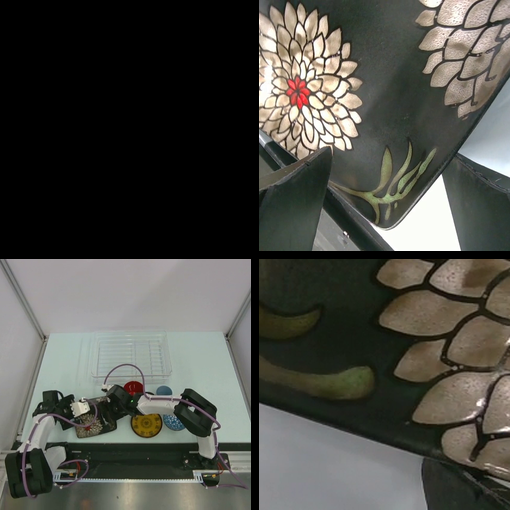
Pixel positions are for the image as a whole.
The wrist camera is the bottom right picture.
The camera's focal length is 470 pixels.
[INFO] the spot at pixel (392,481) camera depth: 159 millimeters
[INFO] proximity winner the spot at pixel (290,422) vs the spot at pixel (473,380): The spot at pixel (473,380)
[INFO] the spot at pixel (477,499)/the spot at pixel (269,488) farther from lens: The spot at pixel (269,488)
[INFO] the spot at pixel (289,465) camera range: 164 millimeters
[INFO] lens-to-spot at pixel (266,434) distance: 161 millimeters
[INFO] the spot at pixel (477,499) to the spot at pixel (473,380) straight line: 33 millimeters
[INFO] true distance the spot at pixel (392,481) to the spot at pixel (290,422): 39 millimeters
